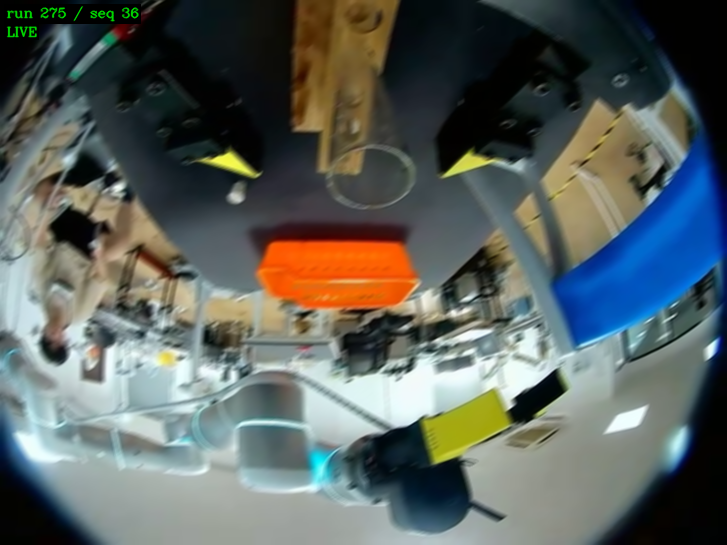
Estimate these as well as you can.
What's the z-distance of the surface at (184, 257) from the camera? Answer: 0.470 meters
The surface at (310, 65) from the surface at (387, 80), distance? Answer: 0.080 meters
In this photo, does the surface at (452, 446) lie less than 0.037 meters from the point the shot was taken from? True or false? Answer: False
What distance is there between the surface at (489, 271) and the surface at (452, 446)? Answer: 2.314 meters
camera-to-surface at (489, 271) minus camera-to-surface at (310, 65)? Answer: 1.862 meters
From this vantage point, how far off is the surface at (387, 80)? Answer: 0.192 meters
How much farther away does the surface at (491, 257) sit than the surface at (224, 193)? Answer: 1.915 meters
